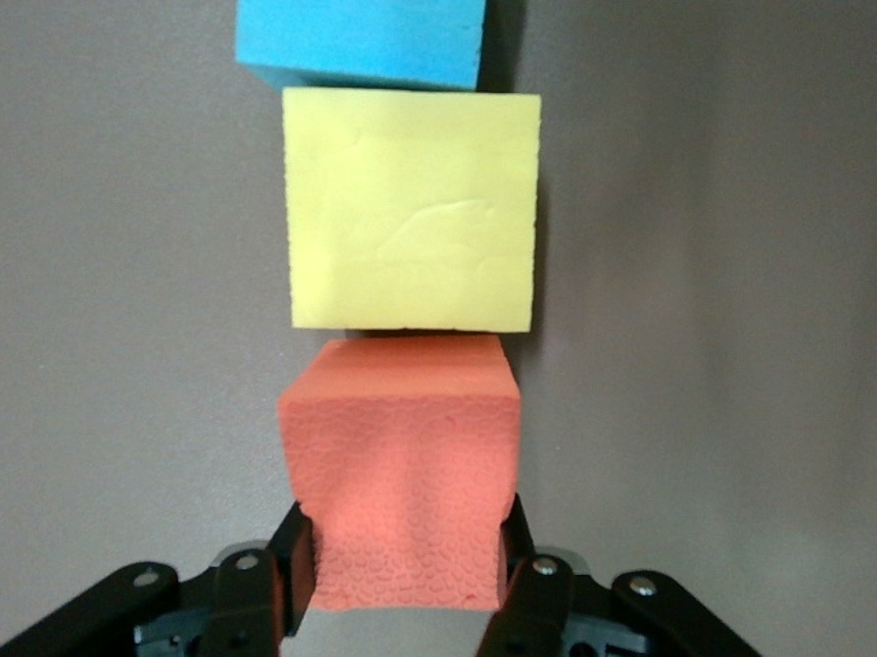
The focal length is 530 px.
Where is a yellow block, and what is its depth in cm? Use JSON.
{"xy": [413, 184], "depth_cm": 13.1}
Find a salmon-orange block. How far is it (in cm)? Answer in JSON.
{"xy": [400, 427], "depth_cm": 12.9}
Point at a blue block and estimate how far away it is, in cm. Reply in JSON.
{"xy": [400, 44], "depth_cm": 12.6}
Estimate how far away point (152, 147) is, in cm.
18.0
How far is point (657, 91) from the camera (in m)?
0.187
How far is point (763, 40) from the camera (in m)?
0.186
